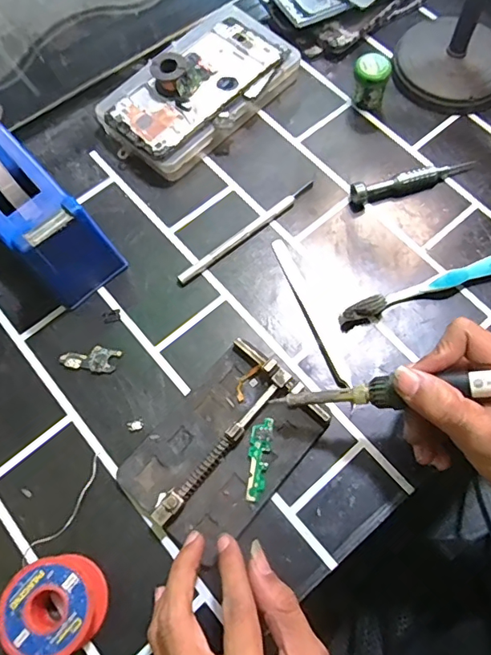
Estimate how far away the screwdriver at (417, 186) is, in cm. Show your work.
Edge pixels: (348, 201), (474, 161)
Physical size across the view: about 11.1 cm
Apparent size = sqrt((474 - 348)^2 + (201 - 161)^2) = 132 px
Focal length: about 500 px
Depth = focal length * physical size / apparent size = 500 * 11.1 / 132 = 42.0 cm
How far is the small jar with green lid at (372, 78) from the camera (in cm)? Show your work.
Edge pixels: (375, 52), (368, 111)
Physical size across the view: about 5.3 cm
Apparent size = sqrt((375 - 368)^2 + (111 - 52)^2) = 59 px
Depth = focal length * physical size / apparent size = 500 * 5.3 / 59 = 44.9 cm
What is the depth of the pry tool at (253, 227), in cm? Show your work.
Edge pixels: (178, 282), (313, 184)
Physical size across the view: about 13.6 cm
Apparent size = sqrt((313 - 178)^2 + (282 - 184)^2) = 167 px
Depth = focal length * physical size / apparent size = 500 * 13.6 / 167 = 40.7 cm
